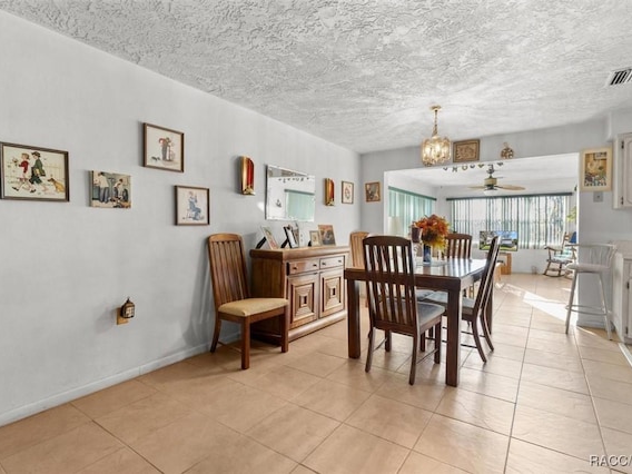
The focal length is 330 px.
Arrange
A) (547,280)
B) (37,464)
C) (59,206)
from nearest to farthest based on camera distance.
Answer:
(37,464)
(59,206)
(547,280)

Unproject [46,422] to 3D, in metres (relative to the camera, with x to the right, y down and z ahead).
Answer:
(-1.67, 1.15, 2.05)

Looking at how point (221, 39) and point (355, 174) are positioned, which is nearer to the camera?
point (221, 39)

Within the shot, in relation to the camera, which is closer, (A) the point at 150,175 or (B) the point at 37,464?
(B) the point at 37,464

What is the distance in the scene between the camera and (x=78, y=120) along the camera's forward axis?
2.32 m

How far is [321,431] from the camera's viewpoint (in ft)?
6.39

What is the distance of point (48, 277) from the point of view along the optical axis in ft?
7.18

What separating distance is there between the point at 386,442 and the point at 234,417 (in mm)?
945

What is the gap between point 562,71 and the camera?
274 cm

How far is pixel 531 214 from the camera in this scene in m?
8.81

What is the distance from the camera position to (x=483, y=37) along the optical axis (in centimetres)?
222

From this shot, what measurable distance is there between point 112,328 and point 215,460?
1385 mm

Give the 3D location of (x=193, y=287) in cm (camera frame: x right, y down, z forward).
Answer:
(-115, 47, 310)

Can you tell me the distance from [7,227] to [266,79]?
2151 mm

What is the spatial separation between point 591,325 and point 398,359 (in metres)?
2.73

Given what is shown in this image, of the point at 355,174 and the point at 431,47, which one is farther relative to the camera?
the point at 355,174

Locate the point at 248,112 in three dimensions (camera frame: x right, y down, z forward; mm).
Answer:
(-742, -1367, 3647)

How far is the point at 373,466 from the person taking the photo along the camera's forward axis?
165 centimetres

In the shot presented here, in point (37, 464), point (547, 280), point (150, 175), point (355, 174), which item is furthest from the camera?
point (547, 280)

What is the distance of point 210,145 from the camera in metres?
3.24

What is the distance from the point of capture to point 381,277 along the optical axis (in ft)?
8.57

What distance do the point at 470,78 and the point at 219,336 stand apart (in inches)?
132

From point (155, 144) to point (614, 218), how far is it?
5.00 meters
